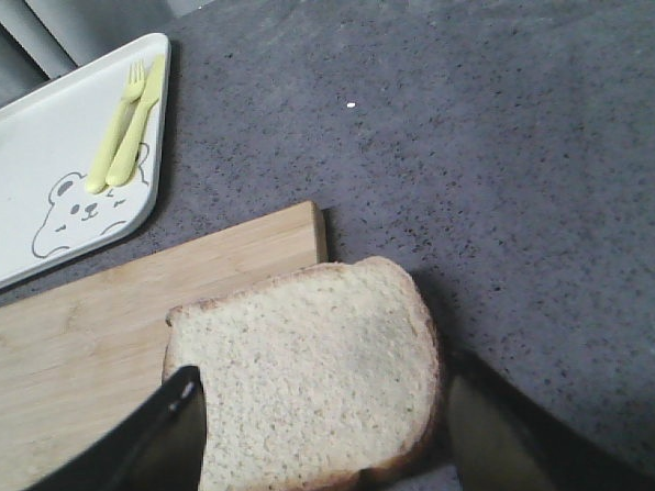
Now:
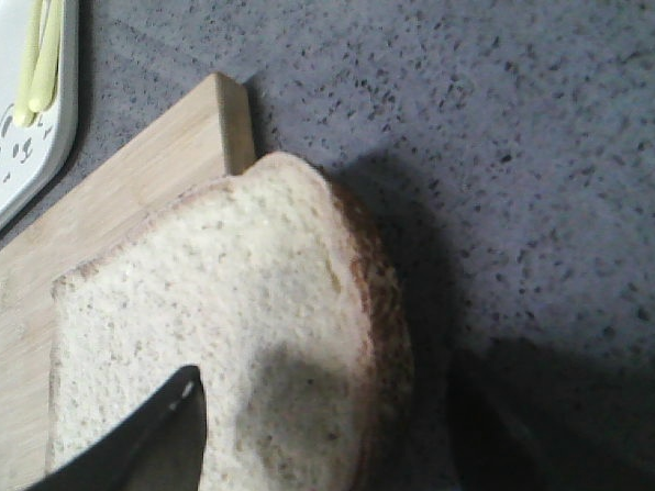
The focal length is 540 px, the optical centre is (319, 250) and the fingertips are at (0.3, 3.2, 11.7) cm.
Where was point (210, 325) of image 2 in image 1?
[322, 347]
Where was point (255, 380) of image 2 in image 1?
[357, 379]
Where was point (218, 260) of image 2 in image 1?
[330, 310]
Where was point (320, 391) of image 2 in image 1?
[402, 385]
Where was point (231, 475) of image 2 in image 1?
[337, 431]
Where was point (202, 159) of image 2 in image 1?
[297, 251]
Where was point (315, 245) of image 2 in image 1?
[402, 309]
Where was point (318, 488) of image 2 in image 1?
[400, 436]
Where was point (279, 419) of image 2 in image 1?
[374, 400]
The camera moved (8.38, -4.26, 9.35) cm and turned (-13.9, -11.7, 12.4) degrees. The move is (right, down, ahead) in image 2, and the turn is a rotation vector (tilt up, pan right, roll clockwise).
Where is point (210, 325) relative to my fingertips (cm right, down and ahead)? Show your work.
Same point in image 1: (322, 347)
Lens distortion: small
Without the rotation = (322, 347) rotated by (13.9, 11.7, -12.4) degrees = (440, 201)
Shift in x = 440 − 210 = 230 px
Pixels from centre = 440 − 319 = 121 px
Depth = (focal length × move right − pixels from centre × move ahead) ÷ shift = (540 × 8.38 − 121 × 9.35) ÷ 230 = (4525.2 − 1131.35) ÷ 230 = 3393.85 ÷ 230 = 14.8 cm
Right of the camera = (x − centre x) × depth ÷ focal length = (210 − 319) × 14.8 ÷ 540 = -3.0 cm
Down from the camera = (y − centre y) × depth ÷ focal length = (325 − 250) × 14.8 ÷ 540 = 2.1 cm
From the fingertips = (right, down, depth) − fingertips = (-3.0, 2.1, 14.8) − (0.3, 3.2, 11.7) = (-3.3, -1.1, 3.1) cm
Between the fingers? no
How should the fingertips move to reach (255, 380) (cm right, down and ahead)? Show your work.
Same point in image 1: (357, 379)
Lens distortion: small
Without the rotation = (357, 379) rotated by (13.9, 11.7, -12.4) degrees = (482, 225)
Shift in x = 482 − 255 = 227 px
Pixels from centre = 482 − 319 = 163 px
Depth = (focal length × move right − pixels from centre × move ahead) ÷ shift = (540 × 8.38 − 163 × 9.35) ÷ 227 = (4525.2 − 1524.05) ÷ 227 = 3001.15 ÷ 227 = 13.2 cm
Right of the camera = (x − centre x) × depth ÷ focal length = (255 − 319) × 13.2 ÷ 540 = -1.6 cm
Down from the camera = (y − centre y) × depth ÷ focal length = (380 − 250) × 13.2 ÷ 540 = 3.2 cm
From the fingertips = (right, down, depth) − fingertips = (-1.6, 3.2, 13.2) − (0.3, 3.2, 11.7) = (-1.9, 0.0, 1.5) cm
Between the fingers? no
